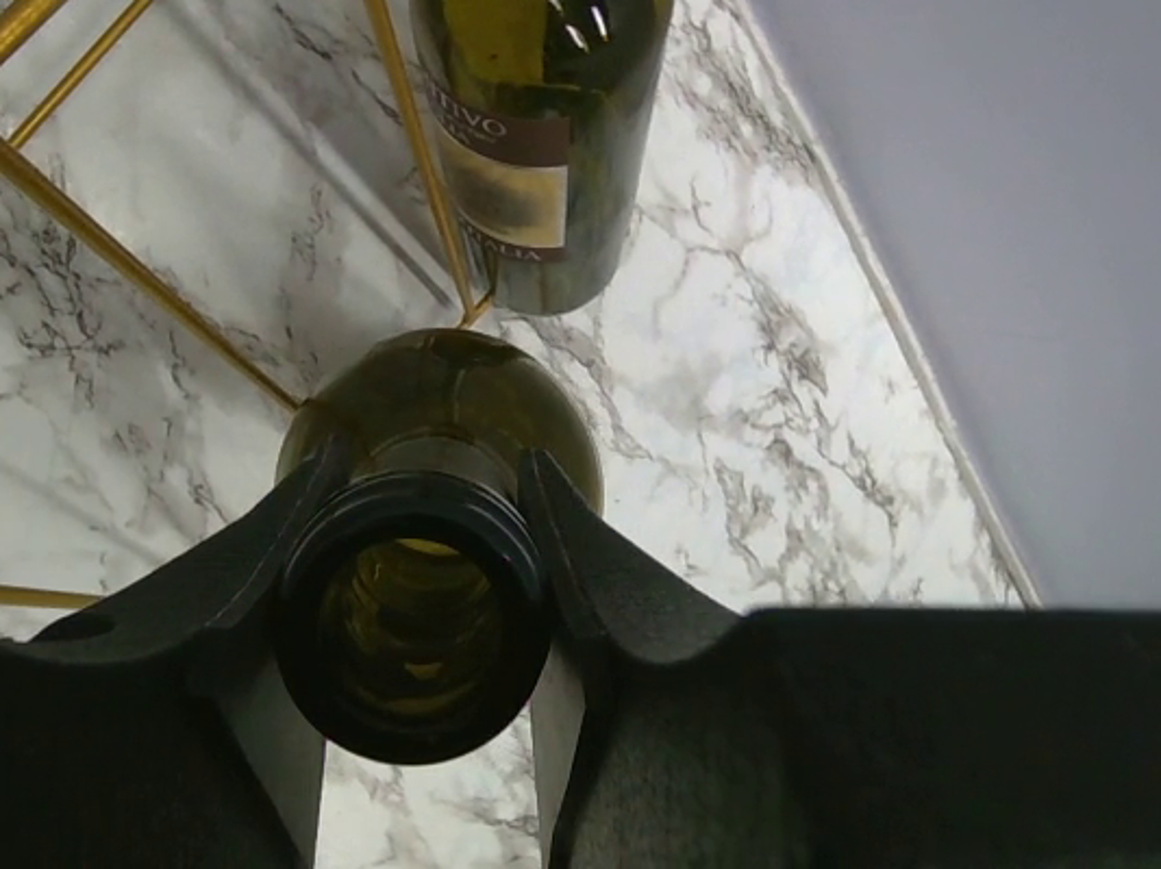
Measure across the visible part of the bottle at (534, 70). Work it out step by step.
Physical size ≈ 6.6 cm
Opposite edges: (425, 70), (657, 70)
Apparent size = 657 − 425 = 232 px
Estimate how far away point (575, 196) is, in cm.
28.1
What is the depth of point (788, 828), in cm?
3.0
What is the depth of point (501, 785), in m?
0.030
